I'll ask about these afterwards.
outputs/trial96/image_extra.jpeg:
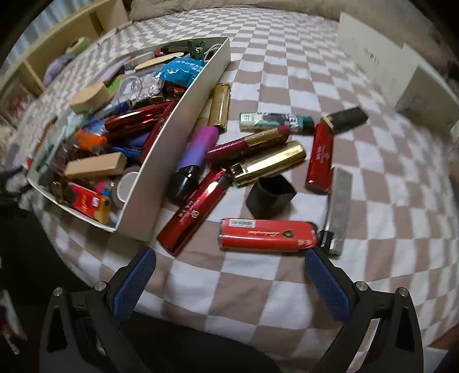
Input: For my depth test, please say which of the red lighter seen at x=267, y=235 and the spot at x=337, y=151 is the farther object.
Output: the spot at x=337, y=151
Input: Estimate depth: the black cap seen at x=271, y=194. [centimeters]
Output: 11.6 centimeters
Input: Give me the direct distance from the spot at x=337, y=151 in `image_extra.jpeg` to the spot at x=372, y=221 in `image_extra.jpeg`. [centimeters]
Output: 8.0 centimeters
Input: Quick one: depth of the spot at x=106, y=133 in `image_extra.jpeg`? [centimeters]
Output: 14.9 centimeters
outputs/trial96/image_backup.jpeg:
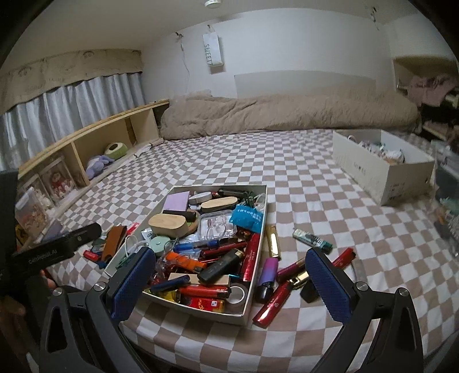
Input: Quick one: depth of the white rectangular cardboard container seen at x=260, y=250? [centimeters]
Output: 26.8 centimeters
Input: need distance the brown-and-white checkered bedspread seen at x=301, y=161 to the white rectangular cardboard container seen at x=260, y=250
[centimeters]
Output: 45.8 centimeters
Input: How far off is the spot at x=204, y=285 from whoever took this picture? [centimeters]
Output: 22.8 centimeters
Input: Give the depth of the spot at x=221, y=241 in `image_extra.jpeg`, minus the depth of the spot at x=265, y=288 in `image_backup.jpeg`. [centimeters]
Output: -11.3 centimeters
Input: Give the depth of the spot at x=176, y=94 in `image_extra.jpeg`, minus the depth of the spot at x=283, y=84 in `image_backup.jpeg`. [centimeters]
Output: -90.5 centimeters
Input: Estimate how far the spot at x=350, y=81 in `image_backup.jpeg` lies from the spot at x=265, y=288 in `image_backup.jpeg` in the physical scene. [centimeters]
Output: 148.1 centimeters
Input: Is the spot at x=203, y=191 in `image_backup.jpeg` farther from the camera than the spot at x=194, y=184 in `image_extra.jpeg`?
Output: yep
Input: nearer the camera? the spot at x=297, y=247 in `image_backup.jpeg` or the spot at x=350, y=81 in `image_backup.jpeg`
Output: the spot at x=297, y=247 in `image_backup.jpeg`
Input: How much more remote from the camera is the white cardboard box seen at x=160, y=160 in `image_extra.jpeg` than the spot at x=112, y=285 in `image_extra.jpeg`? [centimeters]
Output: 6.9 centimeters
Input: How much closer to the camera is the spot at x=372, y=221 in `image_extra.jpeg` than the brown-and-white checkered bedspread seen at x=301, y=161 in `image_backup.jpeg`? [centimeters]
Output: 48.5 centimeters
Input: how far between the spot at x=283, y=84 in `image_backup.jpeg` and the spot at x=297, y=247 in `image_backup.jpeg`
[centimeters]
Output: 123.9 centimeters
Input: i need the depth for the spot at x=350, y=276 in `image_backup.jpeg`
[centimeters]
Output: 21.7 centimeters
